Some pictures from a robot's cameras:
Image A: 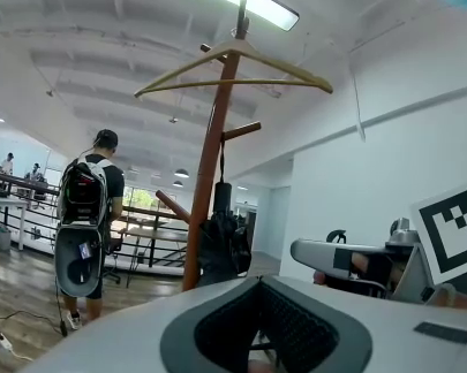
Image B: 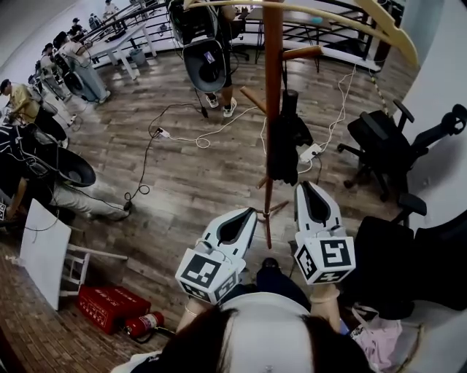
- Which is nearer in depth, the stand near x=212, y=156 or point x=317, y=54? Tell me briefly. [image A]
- Should be the stand near x=212, y=156.
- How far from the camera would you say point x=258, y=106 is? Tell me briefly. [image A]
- Roughly 352cm.
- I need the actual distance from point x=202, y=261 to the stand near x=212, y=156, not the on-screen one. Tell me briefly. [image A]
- Best guess: 19cm.
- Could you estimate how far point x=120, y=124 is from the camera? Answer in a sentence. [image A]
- It's roughly 423cm from the lens.
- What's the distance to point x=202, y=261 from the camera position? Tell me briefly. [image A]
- Depth: 28cm.
